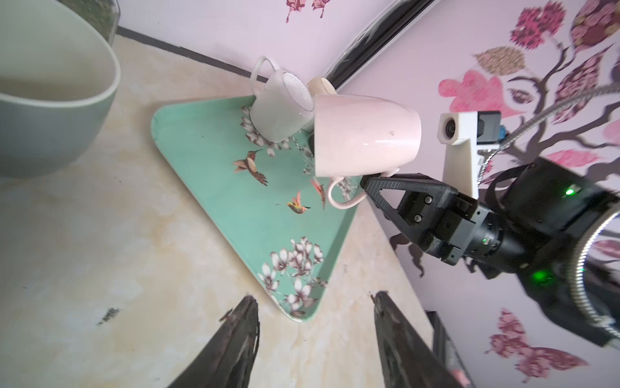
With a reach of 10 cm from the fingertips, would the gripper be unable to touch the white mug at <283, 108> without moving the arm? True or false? true
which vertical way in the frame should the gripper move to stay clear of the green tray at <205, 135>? down
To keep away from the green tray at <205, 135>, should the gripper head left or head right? right
